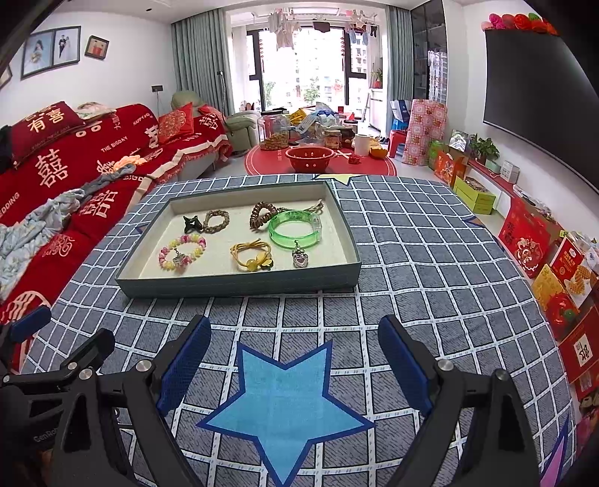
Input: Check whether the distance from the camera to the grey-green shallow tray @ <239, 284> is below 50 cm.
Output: Yes.
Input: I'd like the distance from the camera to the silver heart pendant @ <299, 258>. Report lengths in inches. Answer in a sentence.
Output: The z-distance from the camera to the silver heart pendant @ <299, 258> is 10.8 in.
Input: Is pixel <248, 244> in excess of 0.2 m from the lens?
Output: Yes.
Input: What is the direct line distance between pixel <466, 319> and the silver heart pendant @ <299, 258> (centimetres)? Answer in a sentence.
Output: Measured point to point, pixel <466, 319> and the silver heart pendant @ <299, 258> are 21.1 cm apart.
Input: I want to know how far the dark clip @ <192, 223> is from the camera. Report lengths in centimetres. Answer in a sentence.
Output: Measured from the camera, the dark clip @ <192, 223> is 34.4 cm away.
